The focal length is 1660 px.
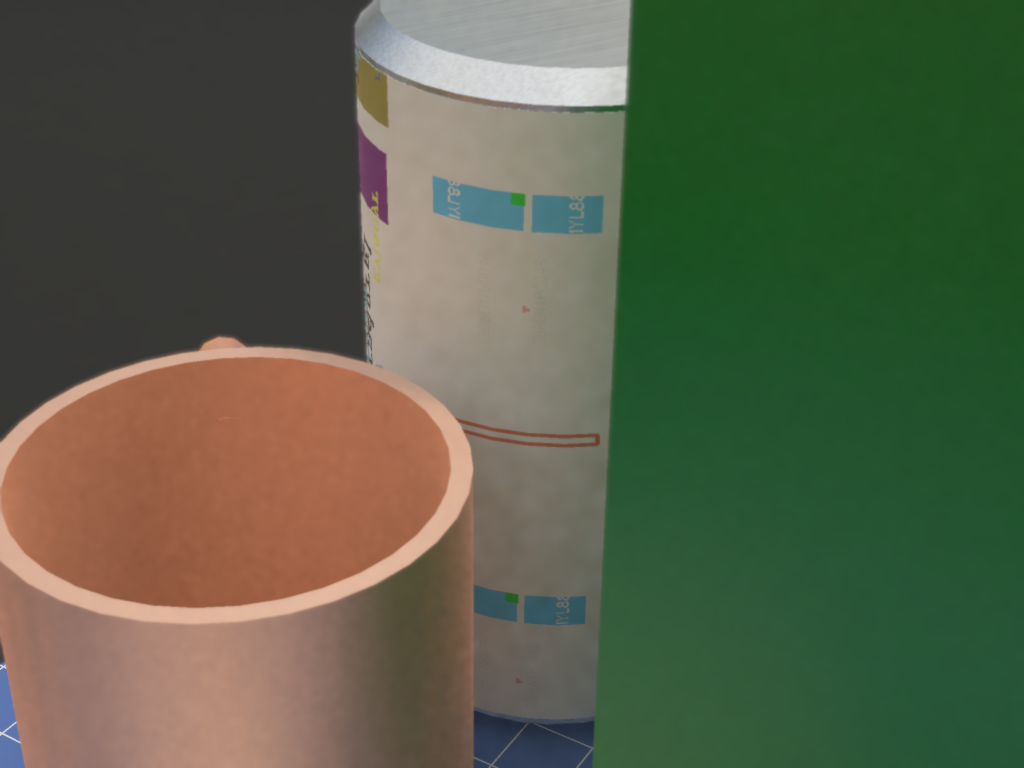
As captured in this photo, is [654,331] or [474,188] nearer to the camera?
[654,331]

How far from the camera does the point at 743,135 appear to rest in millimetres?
148

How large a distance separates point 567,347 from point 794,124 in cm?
10.7

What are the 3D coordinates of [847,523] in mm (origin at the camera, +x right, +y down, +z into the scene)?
(33, 14, 163)

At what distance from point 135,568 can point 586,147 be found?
0.10 m

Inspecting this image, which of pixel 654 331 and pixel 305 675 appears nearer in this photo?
pixel 654 331

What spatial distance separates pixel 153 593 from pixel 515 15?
10.8cm

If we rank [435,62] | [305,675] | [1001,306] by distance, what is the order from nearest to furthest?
[1001,306] < [305,675] < [435,62]

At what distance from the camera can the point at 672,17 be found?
0.15m

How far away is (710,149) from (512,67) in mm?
88

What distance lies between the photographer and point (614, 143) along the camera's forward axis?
234 mm

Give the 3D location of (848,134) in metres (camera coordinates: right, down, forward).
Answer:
(0.029, -0.022, 0.144)

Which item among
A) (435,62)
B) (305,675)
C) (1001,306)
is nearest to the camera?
(1001,306)

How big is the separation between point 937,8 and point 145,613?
117 millimetres

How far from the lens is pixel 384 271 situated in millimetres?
261

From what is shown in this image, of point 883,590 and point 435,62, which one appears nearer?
point 883,590

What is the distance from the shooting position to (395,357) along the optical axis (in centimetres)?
26.7

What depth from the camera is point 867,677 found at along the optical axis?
171 millimetres

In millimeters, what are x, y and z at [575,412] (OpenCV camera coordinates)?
(10, 4, 256)

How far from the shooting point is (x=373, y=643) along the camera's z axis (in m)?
0.21

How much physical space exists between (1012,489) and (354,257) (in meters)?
2.34

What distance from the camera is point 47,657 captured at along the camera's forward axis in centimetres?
20.9

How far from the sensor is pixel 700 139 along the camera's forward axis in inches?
5.91
